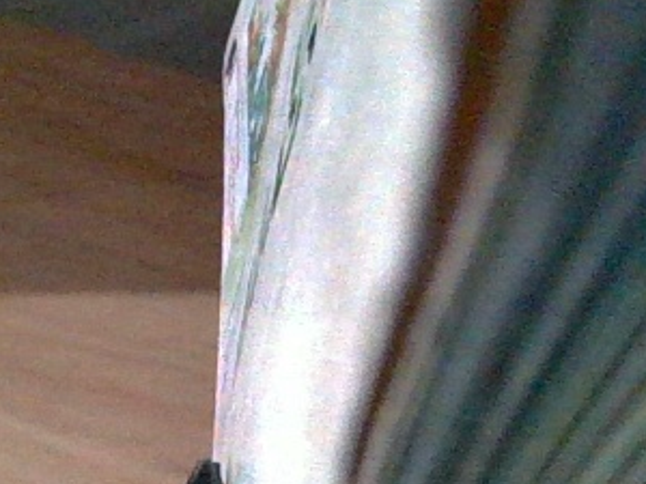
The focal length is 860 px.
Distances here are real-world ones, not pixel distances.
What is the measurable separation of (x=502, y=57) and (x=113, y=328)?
236 millimetres

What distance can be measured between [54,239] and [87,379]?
74 millimetres

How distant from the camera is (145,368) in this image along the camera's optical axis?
0.292m

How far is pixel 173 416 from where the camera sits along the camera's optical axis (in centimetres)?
27.9

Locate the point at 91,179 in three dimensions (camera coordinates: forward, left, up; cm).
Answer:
(37.0, 10.2, 2.8)

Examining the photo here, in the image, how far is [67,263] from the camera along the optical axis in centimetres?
32.0

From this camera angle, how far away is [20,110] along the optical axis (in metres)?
0.393

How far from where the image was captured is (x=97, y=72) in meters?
0.445

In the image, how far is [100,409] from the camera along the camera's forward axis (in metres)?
0.270

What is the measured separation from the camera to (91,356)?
0.943 feet

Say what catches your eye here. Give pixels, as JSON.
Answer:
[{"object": "paperback", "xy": [468, 205]}]

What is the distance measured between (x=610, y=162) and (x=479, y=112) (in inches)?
0.54

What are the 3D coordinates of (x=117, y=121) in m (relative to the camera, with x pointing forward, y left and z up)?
(0.414, 0.100, 0.059)

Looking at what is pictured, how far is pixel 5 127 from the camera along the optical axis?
1.240 feet
